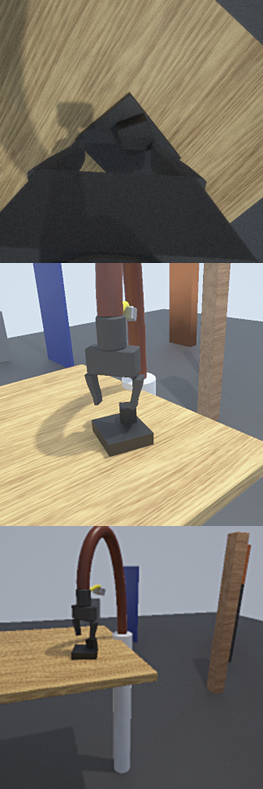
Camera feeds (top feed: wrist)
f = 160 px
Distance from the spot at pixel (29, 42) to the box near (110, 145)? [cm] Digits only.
15.0
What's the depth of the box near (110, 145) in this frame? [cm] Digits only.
19.2
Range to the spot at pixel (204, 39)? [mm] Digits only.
185
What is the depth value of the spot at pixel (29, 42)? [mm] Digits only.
173
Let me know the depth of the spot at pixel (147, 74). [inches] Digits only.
7.6
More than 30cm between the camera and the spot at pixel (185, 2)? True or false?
false
